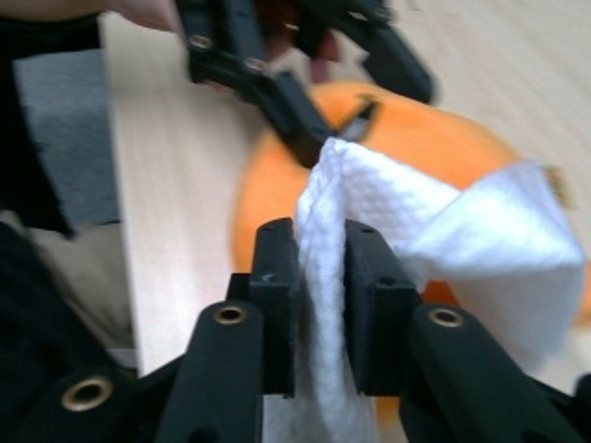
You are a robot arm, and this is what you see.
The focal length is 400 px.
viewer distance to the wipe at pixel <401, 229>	4.1 inches
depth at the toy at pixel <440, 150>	5.6 inches
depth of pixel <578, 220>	8.9 inches
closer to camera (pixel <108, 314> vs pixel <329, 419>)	pixel <329, 419>
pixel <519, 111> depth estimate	10.7 inches
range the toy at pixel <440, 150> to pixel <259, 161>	2.7 inches
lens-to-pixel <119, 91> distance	11.9 inches
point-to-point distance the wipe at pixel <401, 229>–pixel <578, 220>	6.9 inches
